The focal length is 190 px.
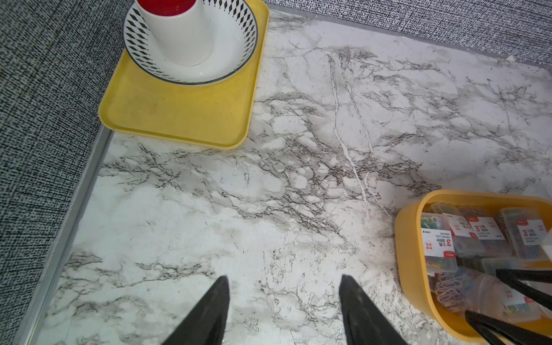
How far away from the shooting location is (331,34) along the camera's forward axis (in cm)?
38.7

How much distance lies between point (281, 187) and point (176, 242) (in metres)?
0.159

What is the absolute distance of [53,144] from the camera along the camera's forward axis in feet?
0.888

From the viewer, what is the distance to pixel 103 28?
32.0 centimetres

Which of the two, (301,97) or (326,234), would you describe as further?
(301,97)

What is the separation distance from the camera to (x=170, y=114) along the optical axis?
29.8cm

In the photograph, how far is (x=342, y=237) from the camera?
0.286 m

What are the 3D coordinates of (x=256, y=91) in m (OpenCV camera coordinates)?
(-0.044, -0.136, 0.333)

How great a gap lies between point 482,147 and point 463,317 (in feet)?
0.949

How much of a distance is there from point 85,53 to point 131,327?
37.3cm

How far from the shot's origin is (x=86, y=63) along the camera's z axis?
0.300 m

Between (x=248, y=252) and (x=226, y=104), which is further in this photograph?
(x=226, y=104)

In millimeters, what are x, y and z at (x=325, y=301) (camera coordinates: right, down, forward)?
(59, 159, 262)

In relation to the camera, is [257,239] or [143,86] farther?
[143,86]

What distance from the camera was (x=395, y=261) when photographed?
0.287 m

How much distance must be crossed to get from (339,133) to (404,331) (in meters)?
0.283

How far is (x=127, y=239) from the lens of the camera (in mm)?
252
